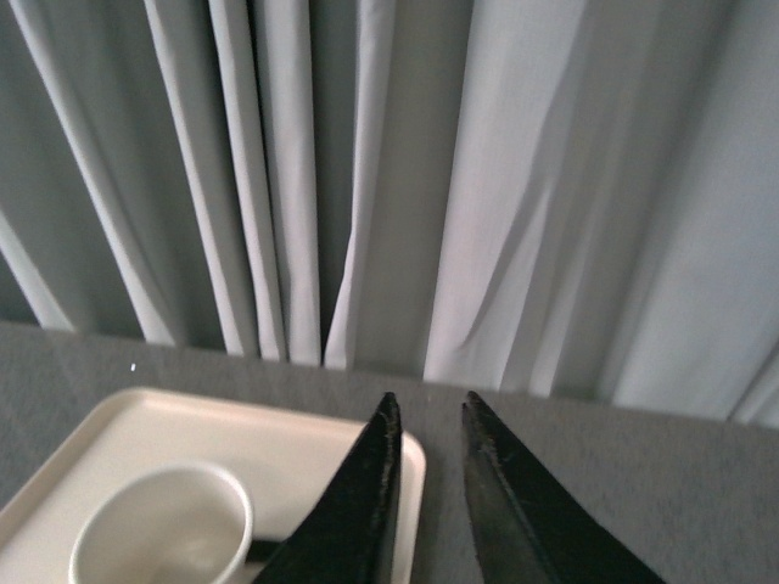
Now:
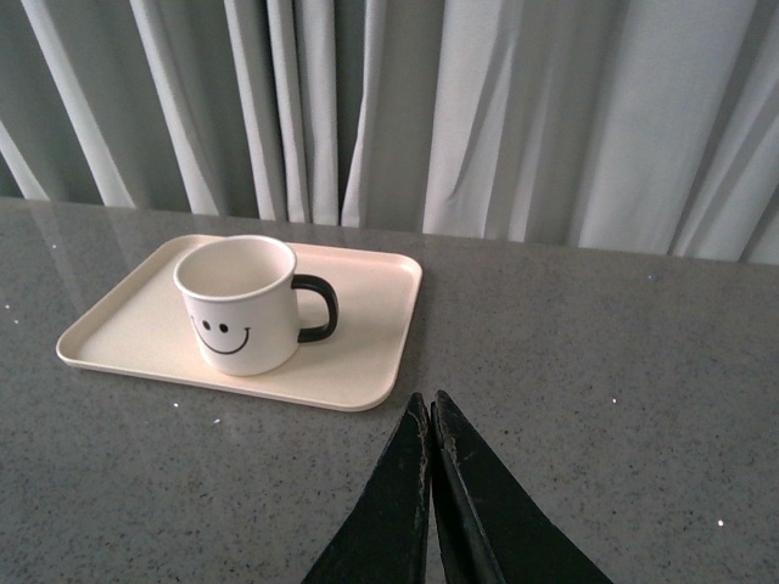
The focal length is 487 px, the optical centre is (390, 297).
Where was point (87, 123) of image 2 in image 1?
[10, 242]
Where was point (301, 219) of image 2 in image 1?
[275, 356]
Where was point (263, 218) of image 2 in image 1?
[230, 352]
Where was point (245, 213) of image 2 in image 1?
[209, 341]
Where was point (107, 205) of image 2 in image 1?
[42, 324]
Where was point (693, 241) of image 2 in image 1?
[762, 407]
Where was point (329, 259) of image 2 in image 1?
[309, 432]
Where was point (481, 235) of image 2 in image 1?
[496, 386]
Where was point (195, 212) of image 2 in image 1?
[148, 339]
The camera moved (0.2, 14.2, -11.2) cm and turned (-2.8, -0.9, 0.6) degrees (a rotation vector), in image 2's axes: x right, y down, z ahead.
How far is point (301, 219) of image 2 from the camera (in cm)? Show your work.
In image 1: (275, 356)
Lens distortion: small
With the camera's turn undone = (275, 356) rotated by (2.8, 0.9, -0.6) degrees = (284, 333)
Parallax in y = 333 - 219 = 114 px
Pixels from centre = 333 - 297 = 36 px
Depth = (focal length * move down - pixels from centre * move ahead) / parallax = (487 * 14.2 - 36 * (-11.2)) / 114 = (6915.4 - (-403.2)) / 114 = 7318.6 / 114 = 64.2 cm
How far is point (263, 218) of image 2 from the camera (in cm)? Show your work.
In image 1: (230, 352)
Lens distortion: small
With the camera's turn undone = (230, 352) rotated by (2.8, 0.9, -0.6) degrees = (240, 329)
Parallax in y = 329 - 218 = 111 px
Pixels from centre = 329 - 297 = 32 px
Depth = (focal length * move down - pixels from centre * move ahead) / parallax = (487 * 14.2 - 32 * (-11.2)) / 111 = (6915.4 - (-358.4)) / 111 = 7273.8 / 111 = 65.5 cm
